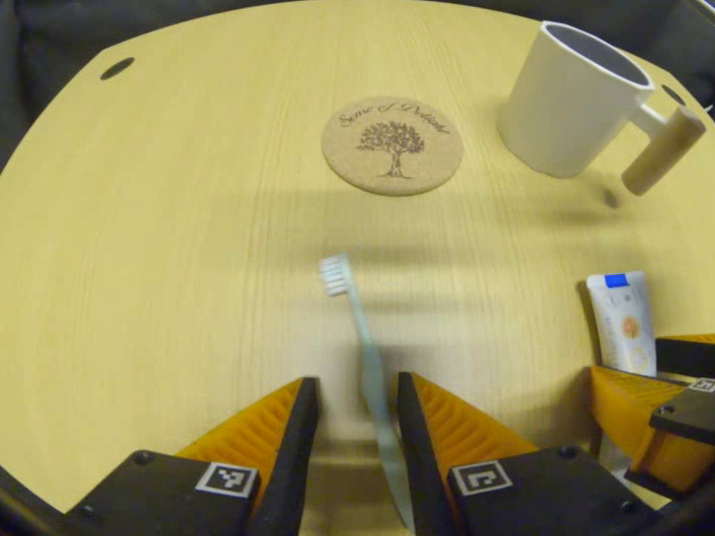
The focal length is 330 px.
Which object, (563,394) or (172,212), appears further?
(172,212)

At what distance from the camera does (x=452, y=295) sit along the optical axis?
0.548ft

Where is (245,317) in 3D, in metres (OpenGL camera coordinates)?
(-0.060, -0.031, -0.163)

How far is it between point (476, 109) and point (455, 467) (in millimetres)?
262

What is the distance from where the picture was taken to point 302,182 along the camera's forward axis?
0.190 meters

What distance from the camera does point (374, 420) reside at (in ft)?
0.479

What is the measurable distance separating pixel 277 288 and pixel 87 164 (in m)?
0.236

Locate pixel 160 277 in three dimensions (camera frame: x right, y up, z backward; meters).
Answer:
(-0.119, -0.009, -0.168)

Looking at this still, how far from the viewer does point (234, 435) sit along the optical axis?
9.6 cm

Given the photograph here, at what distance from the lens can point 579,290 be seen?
166mm

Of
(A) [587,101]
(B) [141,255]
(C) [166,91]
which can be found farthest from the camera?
(C) [166,91]

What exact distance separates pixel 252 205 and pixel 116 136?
18.5cm

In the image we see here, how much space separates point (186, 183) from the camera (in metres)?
0.190

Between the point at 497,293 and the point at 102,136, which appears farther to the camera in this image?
the point at 102,136

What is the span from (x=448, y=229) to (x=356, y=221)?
0.177 ft

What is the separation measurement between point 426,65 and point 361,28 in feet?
0.367

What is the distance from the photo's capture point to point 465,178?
0.192 metres

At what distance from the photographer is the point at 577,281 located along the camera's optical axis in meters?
0.168

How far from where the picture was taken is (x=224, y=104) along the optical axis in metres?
0.217

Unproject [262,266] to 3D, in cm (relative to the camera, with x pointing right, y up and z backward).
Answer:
(-5.3, 0.0, -17.2)

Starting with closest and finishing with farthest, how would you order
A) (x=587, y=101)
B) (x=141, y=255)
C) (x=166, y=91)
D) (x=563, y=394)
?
(x=587, y=101), (x=563, y=394), (x=141, y=255), (x=166, y=91)

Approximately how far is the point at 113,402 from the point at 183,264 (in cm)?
11.5

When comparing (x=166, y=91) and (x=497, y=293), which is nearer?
(x=497, y=293)
